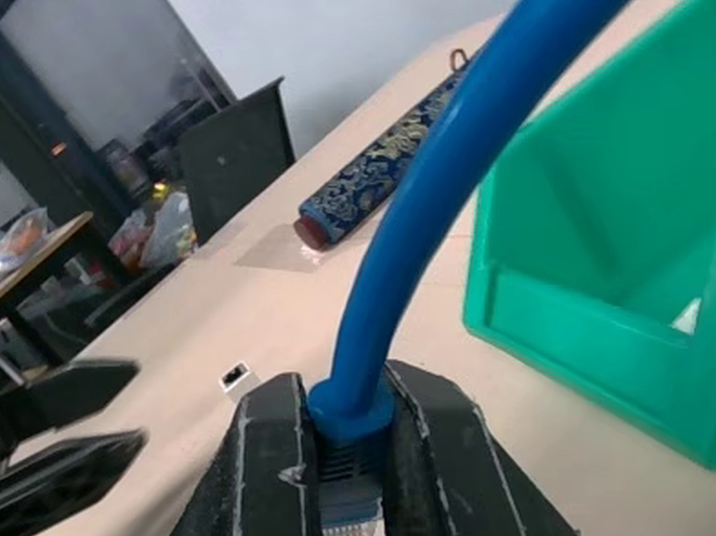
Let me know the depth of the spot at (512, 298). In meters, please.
0.245 m
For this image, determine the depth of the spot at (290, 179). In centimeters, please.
76.2 cm
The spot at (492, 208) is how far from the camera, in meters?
0.250 m
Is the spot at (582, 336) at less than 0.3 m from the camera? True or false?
true
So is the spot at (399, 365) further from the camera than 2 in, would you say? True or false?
true
